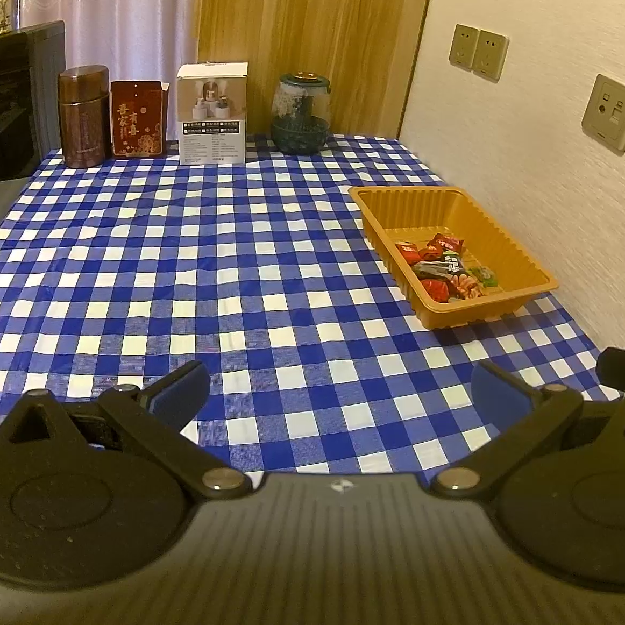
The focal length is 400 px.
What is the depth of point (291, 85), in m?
0.743
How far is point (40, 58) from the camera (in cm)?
68.2
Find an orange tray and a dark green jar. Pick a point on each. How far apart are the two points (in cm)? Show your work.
Orange tray: at (395, 215), depth ≈ 64.2 cm
Dark green jar: at (302, 99), depth ≈ 76.0 cm
Gap across the image ≈ 30.3 cm
Depth gap = 76.0 - 64.2 = 11.8 cm
Total distance = √(gap across the image² + depth gap²) = √(30.3² + 11.8²) = 32.5 cm
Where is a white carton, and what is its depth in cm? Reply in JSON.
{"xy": [210, 92], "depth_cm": 66.6}
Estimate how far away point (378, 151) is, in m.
0.913
